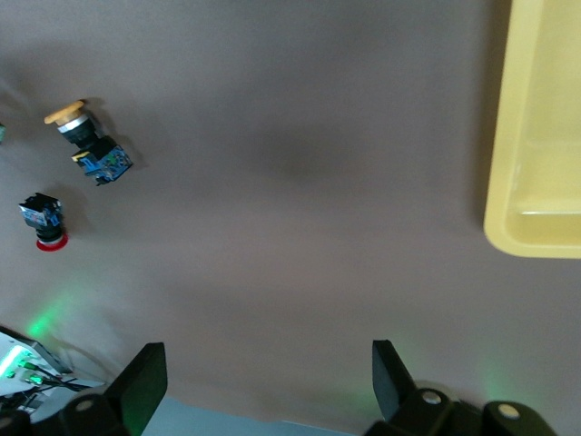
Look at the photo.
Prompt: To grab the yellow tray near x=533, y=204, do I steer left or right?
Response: Horizontally, the yellow tray near x=533, y=204 is offset from the gripper to the right.

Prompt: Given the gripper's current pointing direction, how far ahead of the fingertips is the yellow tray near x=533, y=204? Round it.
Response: Only counting the approach direction, the yellow tray near x=533, y=204 is forward of the fingertip plane by 13cm.

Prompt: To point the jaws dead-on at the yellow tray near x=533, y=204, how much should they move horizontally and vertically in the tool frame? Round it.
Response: In the gripper frame, pointing the fingers straight at the yellow tray near x=533, y=204 calls for a shift of 21cm right and 6cm up.

